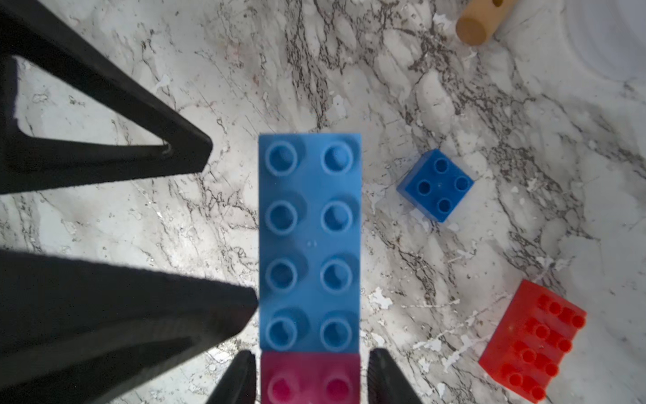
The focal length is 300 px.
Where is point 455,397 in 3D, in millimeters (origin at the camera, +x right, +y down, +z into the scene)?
(92, 127, 217)

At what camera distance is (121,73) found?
8.5 centimetres

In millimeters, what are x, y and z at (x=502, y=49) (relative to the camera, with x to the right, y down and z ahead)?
(120, -96, 209)

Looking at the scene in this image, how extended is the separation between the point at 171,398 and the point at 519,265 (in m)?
0.260

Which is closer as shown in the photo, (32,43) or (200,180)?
(32,43)

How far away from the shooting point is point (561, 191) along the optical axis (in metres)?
0.215

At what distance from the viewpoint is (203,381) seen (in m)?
0.209

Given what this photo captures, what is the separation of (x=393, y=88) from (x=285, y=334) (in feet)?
0.566

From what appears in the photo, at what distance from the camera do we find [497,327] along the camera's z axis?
0.216 m

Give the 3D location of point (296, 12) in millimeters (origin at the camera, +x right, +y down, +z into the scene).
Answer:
(-19, -120, 202)

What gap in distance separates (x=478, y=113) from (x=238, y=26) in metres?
0.172

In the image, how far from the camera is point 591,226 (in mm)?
217

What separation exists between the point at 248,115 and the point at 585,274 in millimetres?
253

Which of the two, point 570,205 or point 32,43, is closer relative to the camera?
point 32,43

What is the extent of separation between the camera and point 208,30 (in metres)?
0.199

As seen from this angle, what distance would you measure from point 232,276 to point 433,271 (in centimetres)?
14.0

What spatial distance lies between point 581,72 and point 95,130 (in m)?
0.334

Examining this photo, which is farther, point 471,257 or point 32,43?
point 471,257

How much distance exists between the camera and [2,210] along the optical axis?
198 millimetres

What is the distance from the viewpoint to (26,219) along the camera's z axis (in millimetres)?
199

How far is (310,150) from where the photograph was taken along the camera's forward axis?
8.1cm
